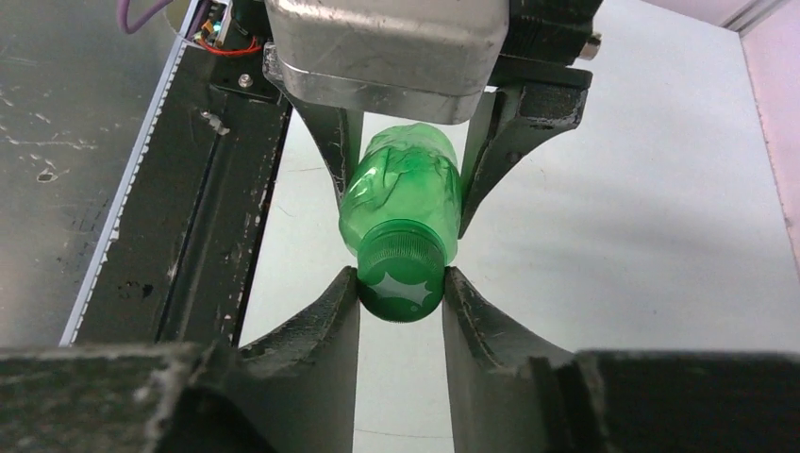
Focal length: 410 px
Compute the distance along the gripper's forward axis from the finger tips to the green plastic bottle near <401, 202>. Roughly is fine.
3 cm from the fingertips.

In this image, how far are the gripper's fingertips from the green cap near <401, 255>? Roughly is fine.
Around 2 cm to the green cap near <401, 255>.

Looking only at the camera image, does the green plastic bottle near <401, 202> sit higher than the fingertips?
Yes.

